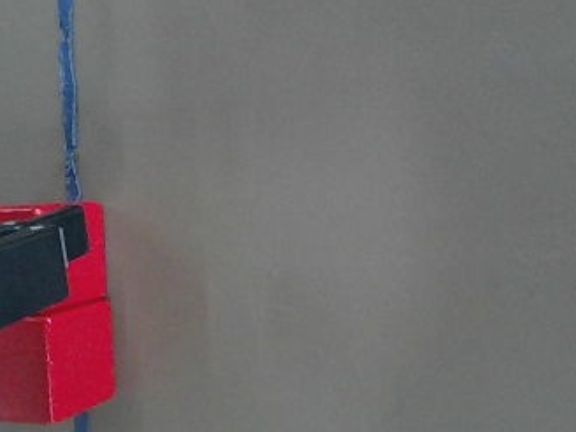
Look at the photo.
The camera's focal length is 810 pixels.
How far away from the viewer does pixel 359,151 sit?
367 millimetres
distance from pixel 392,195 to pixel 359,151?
25 millimetres
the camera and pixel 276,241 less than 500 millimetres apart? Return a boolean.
true
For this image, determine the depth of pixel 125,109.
409 millimetres
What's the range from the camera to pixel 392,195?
362 millimetres
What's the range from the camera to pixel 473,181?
349 millimetres
